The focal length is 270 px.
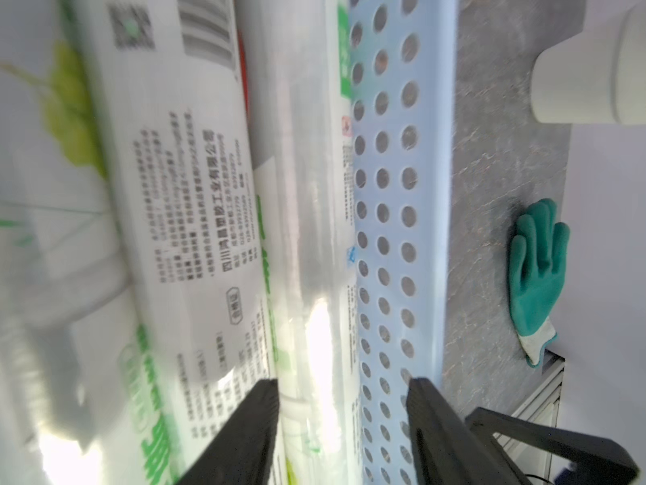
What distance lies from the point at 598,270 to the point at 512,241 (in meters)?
0.220

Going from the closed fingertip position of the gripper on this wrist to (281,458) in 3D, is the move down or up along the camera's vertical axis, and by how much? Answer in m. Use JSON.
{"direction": "down", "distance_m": 0.052}

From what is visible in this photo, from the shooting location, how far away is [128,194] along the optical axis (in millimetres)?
86

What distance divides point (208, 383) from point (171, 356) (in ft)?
0.055

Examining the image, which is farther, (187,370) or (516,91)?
(516,91)

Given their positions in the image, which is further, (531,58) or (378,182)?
(531,58)

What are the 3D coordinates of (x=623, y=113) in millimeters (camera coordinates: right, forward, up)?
(253, 212, 101)

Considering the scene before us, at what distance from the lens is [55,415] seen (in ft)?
0.279

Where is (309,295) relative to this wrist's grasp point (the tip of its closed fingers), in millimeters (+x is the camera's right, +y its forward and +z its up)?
(-11, 20, 28)

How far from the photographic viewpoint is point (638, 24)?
18.8 centimetres

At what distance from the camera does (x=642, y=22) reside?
186 mm

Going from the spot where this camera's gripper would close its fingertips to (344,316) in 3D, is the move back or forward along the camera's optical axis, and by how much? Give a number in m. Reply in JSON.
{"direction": "forward", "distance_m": 0.028}

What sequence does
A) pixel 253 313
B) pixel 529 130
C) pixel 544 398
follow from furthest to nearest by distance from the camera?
pixel 544 398 → pixel 529 130 → pixel 253 313

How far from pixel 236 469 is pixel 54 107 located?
10.1 centimetres

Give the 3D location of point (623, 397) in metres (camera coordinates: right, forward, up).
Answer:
(0.468, 0.399, -0.226)

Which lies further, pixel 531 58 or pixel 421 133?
pixel 531 58

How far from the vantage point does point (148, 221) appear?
90 mm

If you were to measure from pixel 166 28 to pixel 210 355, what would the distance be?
0.331 feet

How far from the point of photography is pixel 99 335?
3.59 inches

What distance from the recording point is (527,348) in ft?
1.156

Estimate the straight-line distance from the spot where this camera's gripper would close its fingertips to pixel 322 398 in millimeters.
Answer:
38

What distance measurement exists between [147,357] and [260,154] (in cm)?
8.2

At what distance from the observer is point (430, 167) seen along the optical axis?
100 mm

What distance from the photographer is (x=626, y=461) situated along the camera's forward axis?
124 millimetres

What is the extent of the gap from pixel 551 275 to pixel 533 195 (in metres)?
0.095

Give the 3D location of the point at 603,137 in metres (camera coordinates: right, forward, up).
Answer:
(0.367, 0.332, 0.128)

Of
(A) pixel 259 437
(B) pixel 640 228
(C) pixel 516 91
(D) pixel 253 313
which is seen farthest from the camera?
(B) pixel 640 228
